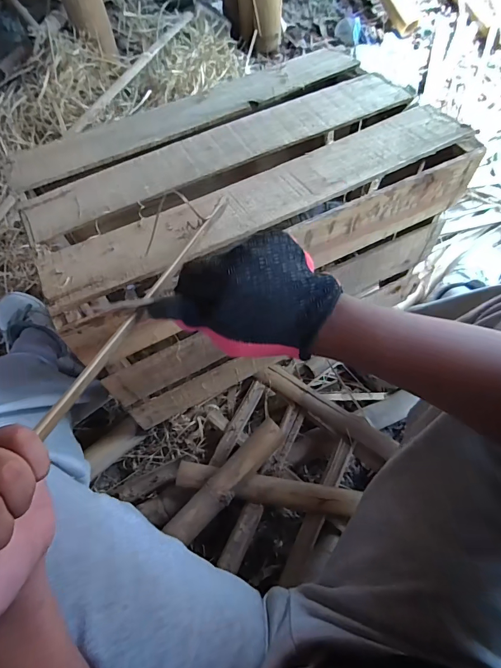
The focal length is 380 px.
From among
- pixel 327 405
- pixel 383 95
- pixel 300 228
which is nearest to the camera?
pixel 300 228

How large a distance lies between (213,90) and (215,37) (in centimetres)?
69.2

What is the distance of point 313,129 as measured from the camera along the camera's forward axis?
1.804ft

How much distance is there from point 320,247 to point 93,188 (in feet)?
1.040

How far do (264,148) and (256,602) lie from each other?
57.9 centimetres

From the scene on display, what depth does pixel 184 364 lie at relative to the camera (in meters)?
0.575

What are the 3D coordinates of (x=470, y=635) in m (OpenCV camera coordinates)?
(0.188, 0.259, 0.323)

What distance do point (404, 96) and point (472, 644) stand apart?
67.6 centimetres

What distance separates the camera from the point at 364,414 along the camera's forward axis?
0.733 meters

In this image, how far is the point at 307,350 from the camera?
30.1 centimetres

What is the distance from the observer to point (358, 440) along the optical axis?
65.8 cm

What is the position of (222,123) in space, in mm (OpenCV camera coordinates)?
(-43, -320, 577)

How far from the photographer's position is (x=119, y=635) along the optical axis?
0.302 m

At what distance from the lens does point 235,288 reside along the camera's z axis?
0.899 ft

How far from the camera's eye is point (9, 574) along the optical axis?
19.4cm

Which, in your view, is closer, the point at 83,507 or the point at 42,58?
the point at 83,507

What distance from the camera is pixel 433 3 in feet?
4.608

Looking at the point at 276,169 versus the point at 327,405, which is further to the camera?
the point at 327,405

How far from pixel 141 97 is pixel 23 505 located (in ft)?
3.592

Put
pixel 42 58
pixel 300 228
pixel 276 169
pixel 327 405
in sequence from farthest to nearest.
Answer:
pixel 42 58 → pixel 327 405 → pixel 276 169 → pixel 300 228

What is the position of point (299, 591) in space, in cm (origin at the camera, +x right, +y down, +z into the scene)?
(5.9, 30.8, 44.5)

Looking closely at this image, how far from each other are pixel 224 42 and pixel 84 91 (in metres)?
0.463
